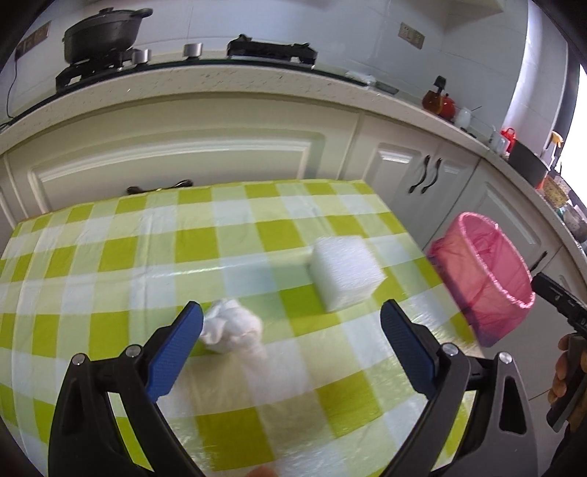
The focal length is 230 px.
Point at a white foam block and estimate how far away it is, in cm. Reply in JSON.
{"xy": [345, 270], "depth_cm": 22.1}
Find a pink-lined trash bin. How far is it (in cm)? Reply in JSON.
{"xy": [467, 269], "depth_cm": 27.2}
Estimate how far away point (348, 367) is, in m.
0.199
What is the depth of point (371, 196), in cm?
43.8
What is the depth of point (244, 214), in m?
0.325
